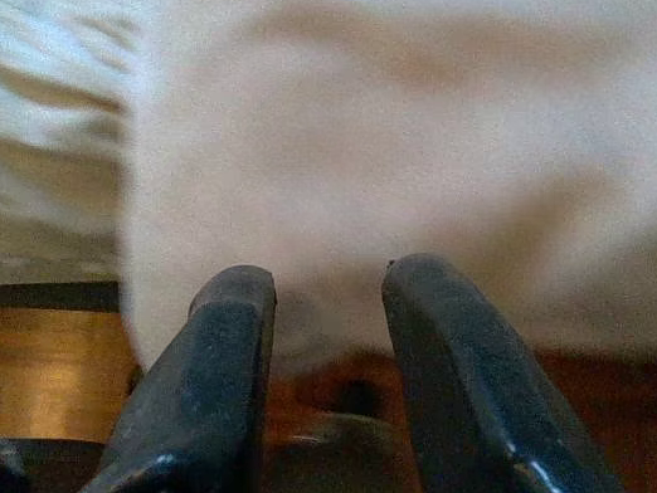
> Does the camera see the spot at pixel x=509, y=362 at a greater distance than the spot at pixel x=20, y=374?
No.
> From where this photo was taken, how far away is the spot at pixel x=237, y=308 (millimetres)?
73 mm.
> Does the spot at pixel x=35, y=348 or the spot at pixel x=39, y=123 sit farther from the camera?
The spot at pixel x=35, y=348.
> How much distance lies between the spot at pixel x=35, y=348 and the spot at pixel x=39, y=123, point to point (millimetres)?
785 mm.
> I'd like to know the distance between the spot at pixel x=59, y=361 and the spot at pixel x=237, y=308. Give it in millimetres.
923 mm.
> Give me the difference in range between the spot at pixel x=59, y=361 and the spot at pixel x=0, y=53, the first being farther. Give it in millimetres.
648 mm.
